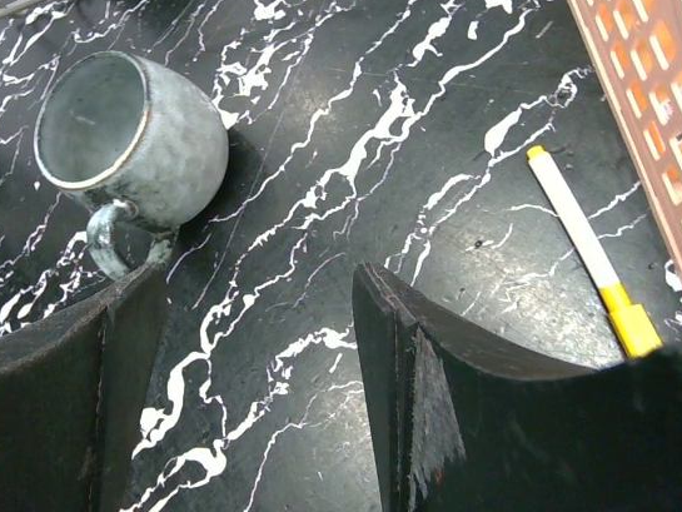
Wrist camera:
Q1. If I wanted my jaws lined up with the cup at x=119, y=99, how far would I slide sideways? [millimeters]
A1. left 87mm

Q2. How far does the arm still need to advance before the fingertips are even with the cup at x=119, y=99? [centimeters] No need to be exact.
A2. 16cm

